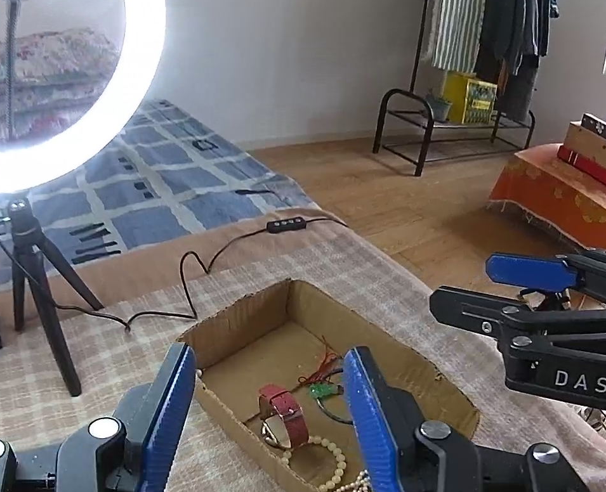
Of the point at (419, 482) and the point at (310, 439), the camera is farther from the point at (310, 439).
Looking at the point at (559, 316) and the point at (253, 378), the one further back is the point at (253, 378).
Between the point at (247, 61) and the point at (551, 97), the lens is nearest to the point at (247, 61).
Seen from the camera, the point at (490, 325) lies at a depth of 15.0cm.
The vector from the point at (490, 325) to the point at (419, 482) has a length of 10.5cm.
